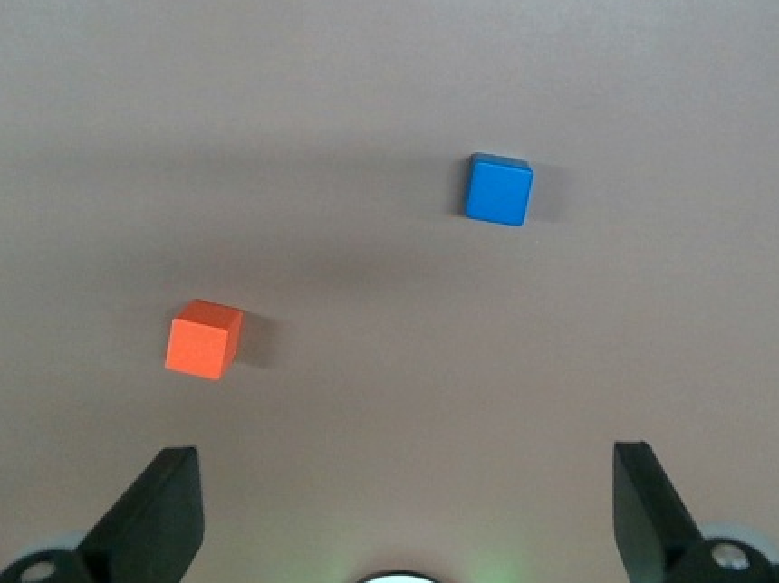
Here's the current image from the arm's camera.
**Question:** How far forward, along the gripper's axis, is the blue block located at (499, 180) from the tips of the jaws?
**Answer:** about 42.7 centimeters

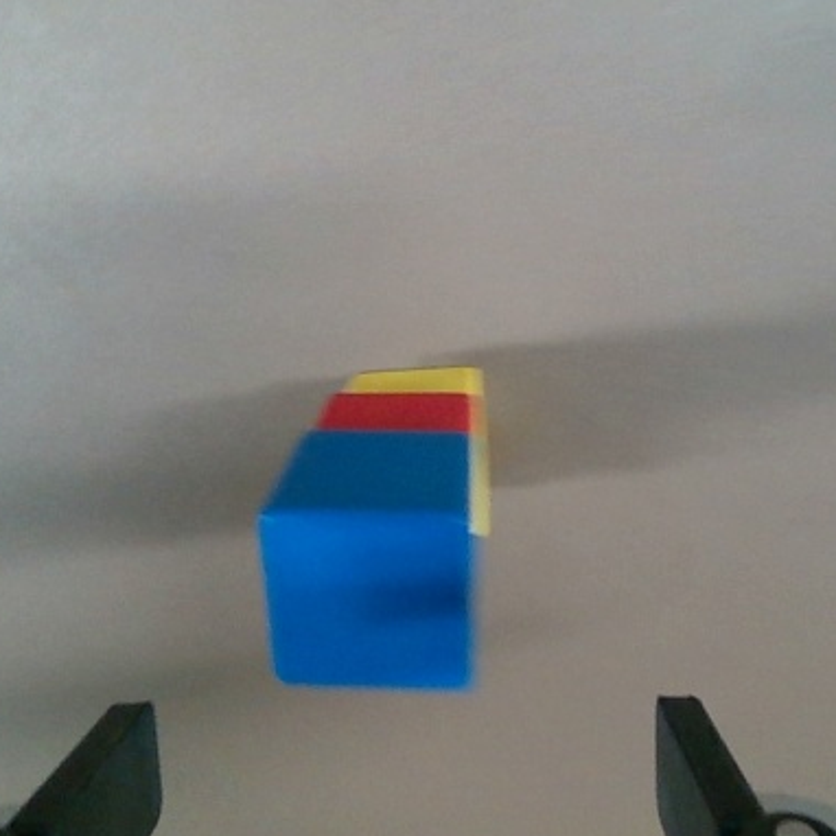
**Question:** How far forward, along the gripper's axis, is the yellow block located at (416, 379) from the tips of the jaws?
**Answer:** about 16.7 centimeters

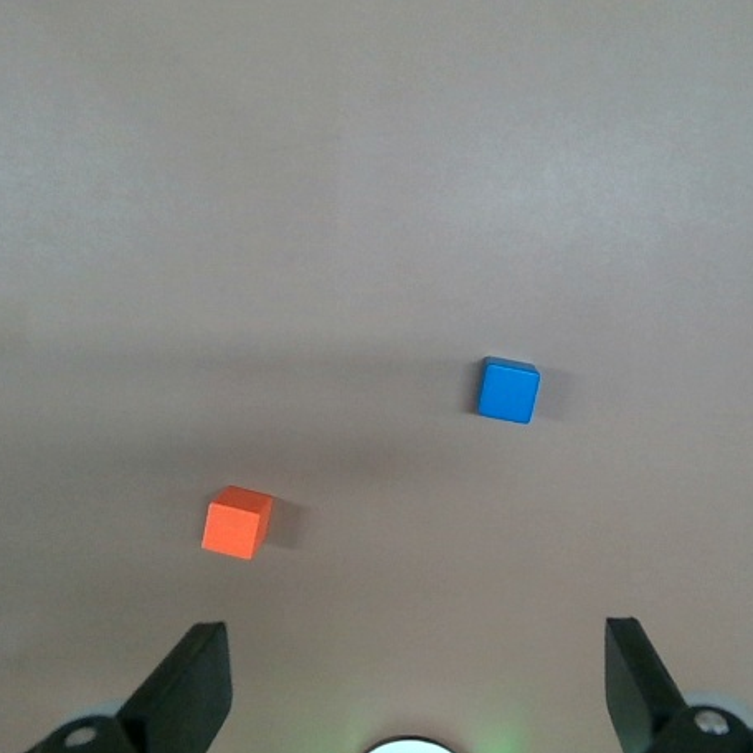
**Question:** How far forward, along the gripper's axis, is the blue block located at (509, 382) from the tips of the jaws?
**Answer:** about 42.9 centimeters

